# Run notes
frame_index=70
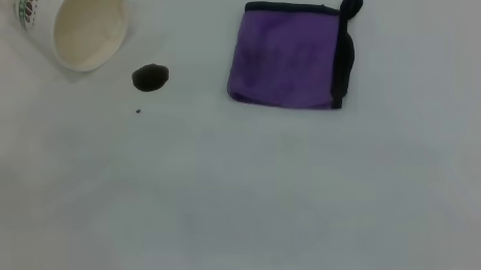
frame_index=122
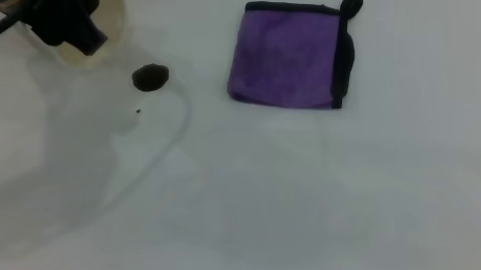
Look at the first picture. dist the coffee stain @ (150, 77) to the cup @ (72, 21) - 3.5 inches
